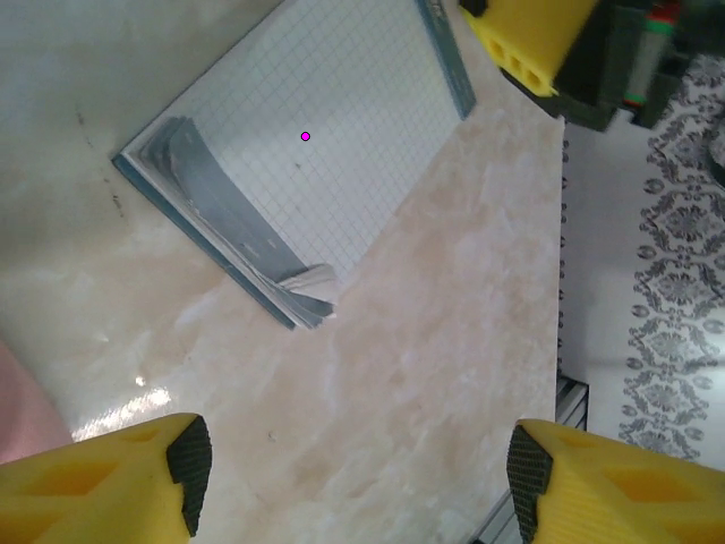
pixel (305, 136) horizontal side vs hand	Left.
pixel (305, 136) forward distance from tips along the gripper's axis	0.11 m.
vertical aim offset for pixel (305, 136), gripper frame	Up 0.04 m.
